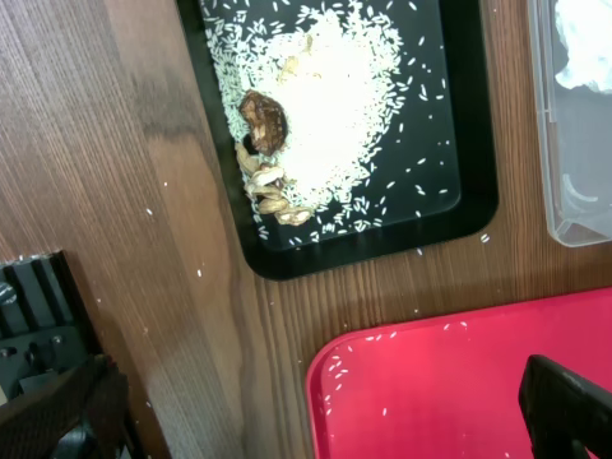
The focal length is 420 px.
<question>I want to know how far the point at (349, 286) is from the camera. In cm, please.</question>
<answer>It's about 35.1 centimetres away.</answer>
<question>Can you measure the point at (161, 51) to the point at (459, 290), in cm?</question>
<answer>About 30.6 centimetres.</answer>
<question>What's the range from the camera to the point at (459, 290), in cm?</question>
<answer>Approximately 36.0 centimetres.</answer>
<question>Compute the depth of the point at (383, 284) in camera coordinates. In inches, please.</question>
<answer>13.9 inches or so.</answer>
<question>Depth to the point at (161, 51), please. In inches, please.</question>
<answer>Somewhere near 11.8 inches.</answer>
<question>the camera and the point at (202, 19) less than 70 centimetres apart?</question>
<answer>yep</answer>
